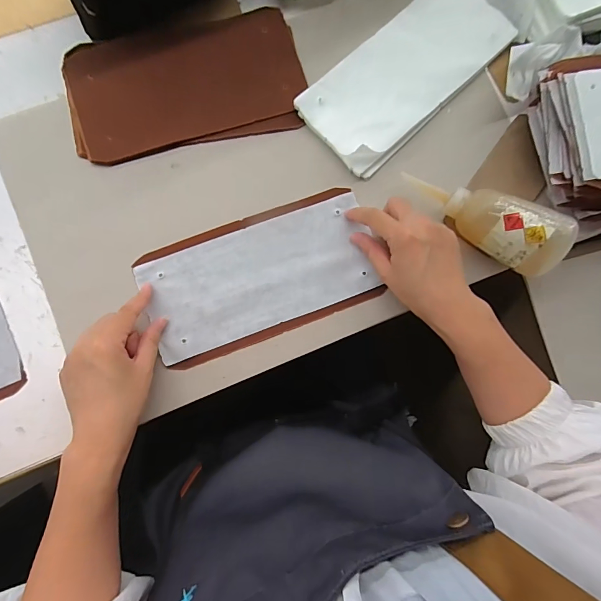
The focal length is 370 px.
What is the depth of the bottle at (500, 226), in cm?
38.7
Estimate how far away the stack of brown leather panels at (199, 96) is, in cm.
42.5
